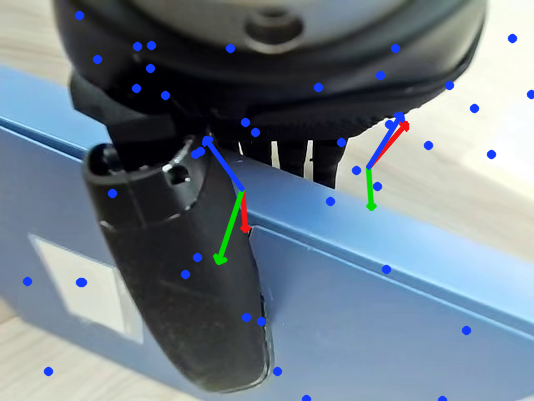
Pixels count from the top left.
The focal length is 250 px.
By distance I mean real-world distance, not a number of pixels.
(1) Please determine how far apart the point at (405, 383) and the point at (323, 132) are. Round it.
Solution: 4 inches
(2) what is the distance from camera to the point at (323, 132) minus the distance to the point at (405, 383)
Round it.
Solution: -1 inch
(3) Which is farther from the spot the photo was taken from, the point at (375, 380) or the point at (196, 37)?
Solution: The point at (375, 380)
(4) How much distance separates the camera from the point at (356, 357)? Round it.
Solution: 4 inches
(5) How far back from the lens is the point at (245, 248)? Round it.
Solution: 3 inches
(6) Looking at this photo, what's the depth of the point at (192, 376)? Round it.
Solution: 3 inches
